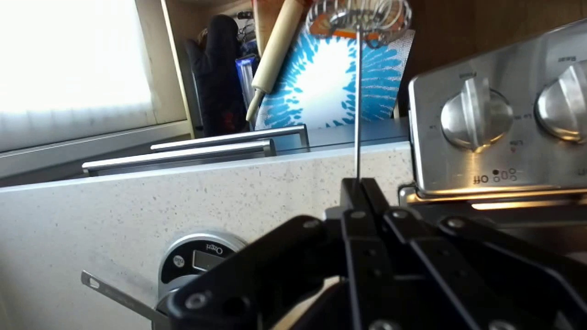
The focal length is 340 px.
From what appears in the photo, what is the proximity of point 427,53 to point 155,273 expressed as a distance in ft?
2.936

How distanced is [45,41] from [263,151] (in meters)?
0.651

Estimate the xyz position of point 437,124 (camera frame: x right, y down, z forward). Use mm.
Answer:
(119, -35, 282)

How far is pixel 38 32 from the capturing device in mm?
744

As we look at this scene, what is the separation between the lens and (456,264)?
3.66 inches

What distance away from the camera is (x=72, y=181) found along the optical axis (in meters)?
0.471

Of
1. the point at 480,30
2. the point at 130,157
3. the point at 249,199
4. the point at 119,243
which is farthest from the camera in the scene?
the point at 480,30

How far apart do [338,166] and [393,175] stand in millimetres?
53

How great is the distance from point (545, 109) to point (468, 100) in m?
0.055

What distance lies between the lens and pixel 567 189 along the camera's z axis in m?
0.255

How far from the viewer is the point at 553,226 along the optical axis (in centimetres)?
25.6

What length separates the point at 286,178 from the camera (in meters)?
0.357

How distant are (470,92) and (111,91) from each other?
91.1 centimetres

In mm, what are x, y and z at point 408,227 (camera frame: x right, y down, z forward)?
(41, 22, 121)

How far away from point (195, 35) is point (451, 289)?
1.139m

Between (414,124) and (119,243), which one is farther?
(119,243)

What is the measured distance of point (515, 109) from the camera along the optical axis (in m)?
0.264

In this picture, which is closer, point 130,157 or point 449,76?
point 449,76

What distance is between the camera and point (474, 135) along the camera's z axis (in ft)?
0.839

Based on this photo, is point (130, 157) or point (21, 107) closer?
point (130, 157)

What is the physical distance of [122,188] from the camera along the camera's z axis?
430mm

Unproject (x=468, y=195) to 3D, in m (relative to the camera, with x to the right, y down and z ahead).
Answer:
(0.144, 0.025, 0.279)

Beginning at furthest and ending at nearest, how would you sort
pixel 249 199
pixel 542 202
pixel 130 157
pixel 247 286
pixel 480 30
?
pixel 480 30, pixel 130 157, pixel 249 199, pixel 542 202, pixel 247 286
